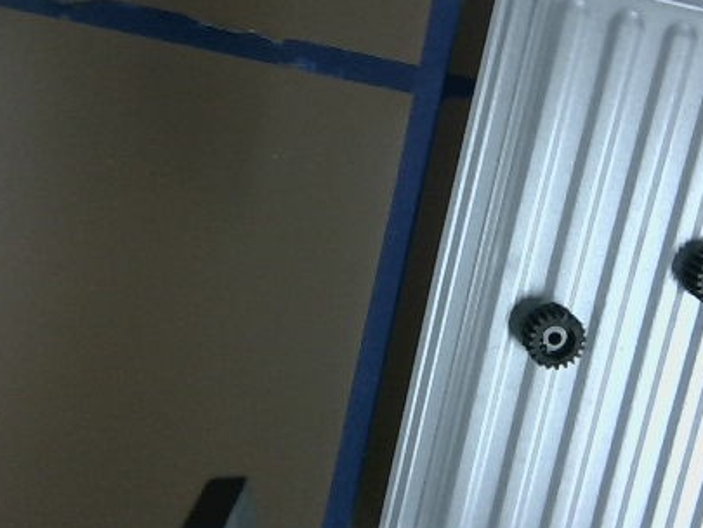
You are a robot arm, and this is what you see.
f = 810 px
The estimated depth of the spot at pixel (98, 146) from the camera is 28.1 centimeters.
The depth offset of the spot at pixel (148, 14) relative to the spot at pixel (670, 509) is -4.2 centimeters.
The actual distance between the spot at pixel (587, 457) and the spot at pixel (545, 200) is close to 10.1 centimeters.
